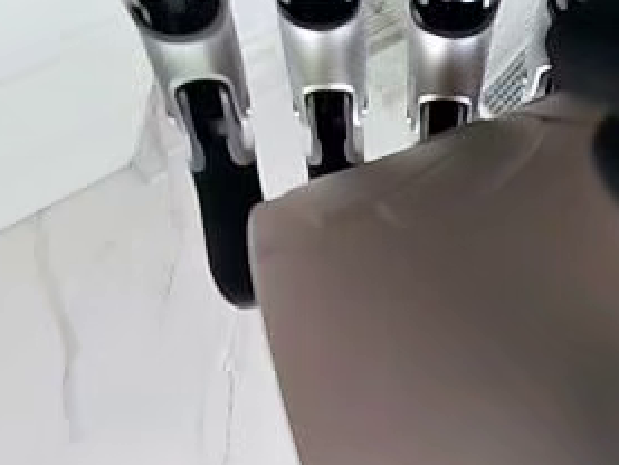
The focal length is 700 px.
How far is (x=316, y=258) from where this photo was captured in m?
0.100

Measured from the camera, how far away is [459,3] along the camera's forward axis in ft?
0.418

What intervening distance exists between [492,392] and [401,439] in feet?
0.044

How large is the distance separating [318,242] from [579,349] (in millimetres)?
40

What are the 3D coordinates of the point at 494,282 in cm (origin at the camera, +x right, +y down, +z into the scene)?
(2.4, 0.7, 9.0)

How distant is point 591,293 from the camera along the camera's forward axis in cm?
8.5

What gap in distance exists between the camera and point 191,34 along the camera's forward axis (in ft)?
0.468

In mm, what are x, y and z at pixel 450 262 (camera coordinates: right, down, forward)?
(19, 4, 93)

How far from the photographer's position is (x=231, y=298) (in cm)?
15.3

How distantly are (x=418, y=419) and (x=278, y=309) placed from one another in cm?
2.5

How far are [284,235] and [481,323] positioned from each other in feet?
0.107

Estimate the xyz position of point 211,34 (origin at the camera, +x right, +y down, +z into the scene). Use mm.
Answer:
(-18, -38, 145)

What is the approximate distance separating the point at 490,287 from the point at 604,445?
25mm

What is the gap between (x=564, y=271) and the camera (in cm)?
8.7

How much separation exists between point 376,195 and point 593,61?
0.164ft

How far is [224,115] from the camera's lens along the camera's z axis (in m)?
0.156

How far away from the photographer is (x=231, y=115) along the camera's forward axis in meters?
0.157

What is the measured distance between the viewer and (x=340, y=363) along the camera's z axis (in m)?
0.093
